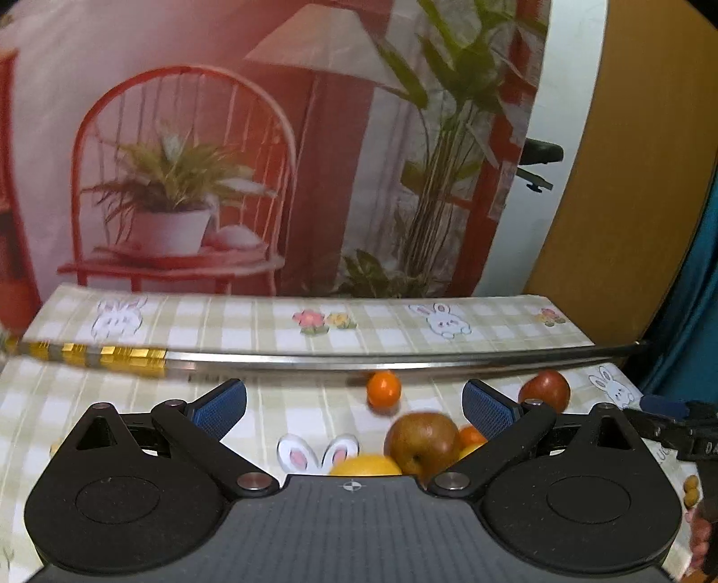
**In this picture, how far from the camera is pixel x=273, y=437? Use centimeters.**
27.9 cm

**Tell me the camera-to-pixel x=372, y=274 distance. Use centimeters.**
72.3 cm

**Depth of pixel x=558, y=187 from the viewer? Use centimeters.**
96.6 cm

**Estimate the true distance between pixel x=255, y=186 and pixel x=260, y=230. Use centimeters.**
8.5 cm

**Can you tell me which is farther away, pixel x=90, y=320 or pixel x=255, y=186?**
pixel x=255, y=186

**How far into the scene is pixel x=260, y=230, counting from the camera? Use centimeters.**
58.9 cm

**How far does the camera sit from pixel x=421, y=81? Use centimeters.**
50.6 cm

